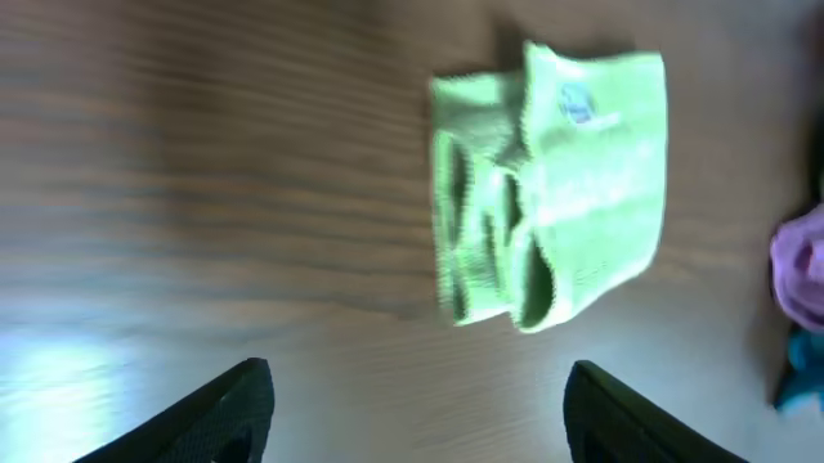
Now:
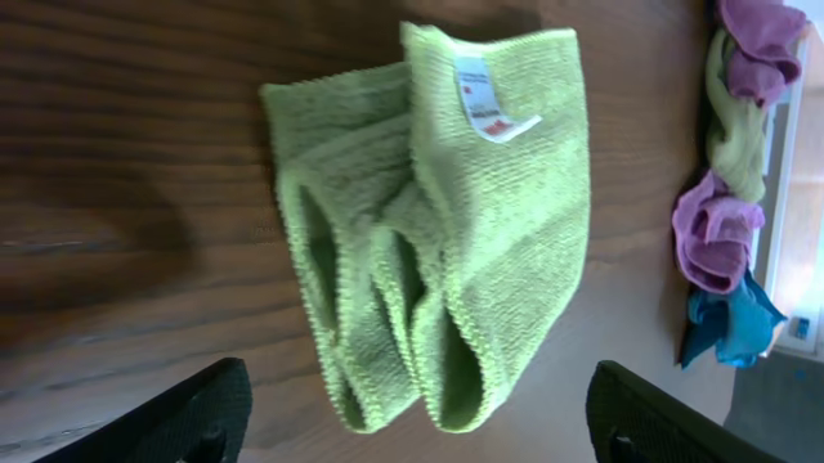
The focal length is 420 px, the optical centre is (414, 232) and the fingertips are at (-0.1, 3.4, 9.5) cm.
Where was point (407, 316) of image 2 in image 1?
[506, 236]
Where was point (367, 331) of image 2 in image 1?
[475, 253]
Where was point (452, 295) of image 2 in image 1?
[539, 227]
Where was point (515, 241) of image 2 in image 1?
[592, 208]
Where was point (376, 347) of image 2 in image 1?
[480, 265]
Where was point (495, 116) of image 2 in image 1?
[584, 112]
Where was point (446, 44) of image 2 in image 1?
[551, 58]
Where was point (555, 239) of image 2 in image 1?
[629, 218]
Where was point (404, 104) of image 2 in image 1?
[521, 98]
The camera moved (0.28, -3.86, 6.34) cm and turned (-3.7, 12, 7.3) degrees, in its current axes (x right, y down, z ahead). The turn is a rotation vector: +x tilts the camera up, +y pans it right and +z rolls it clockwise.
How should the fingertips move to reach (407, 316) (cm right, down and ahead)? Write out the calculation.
Same point in image 1: (506, 236)
Lens distortion: small
With the camera's turn undone = (506, 236) rotated by (3.7, -12, -7.3) degrees = (415, 203)
Disparity in y = 203 − 316 = -113 px
Pixels from centre = 203 − 232 = -29 px
Depth = (focal length × move down − pixels from centre × move ahead) / disparity = (420 × (-3.86) − (-29) × 6.34) / (-113) = (-1621.2 − (-183.86)) / (-113) = -1437.34 / (-113) = 12.7 cm
Right of the camera = (x − centre x) × depth / focal length = (407 − 414) × 12.7 / 420 = -0.2 cm
Down from the camera = (y − centre y) × depth / focal length = (316 − 232) × 12.7 / 420 = 2.5 cm
From the fingertips = (right, down, depth) − fingertips = (-0.2, 2.5, 12.7) − (-0.1, 3.4, 9.5) = (-0.1, -0.9, 3.2) cm
Between the fingers? no
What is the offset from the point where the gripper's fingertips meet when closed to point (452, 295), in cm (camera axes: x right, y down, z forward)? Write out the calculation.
Same point in image 1: (539, 227)
Lens distortion: small
With the camera's turn undone = (539, 227) rotated by (3.7, -12, -7.3) degrees = (445, 191)
Disparity in y = 191 − 295 = -104 px
Pixels from centre = 191 − 232 = -41 px
Depth = (focal length × move down − pixels from centre × move ahead) / disparity = (420 × (-3.86) − (-41) × 6.34) / (-104) = (-1621.2 − (-259.94)) / (-104) = -1361.26 / (-104) = 13.1 cm
Right of the camera = (x − centre x) × depth / focal length = (452 − 414) × 13.1 / 420 = 1.2 cm
Down from the camera = (y − centre y) × depth / focal length = (295 − 232) × 13.1 / 420 = 2.0 cm
From the fingertips = (right, down, depth) − fingertips = (1.2, 2.0, 13.1) − (-0.1, 3.4, 9.5) = (1.3, -1.4, 3.6) cm
Between the fingers? no
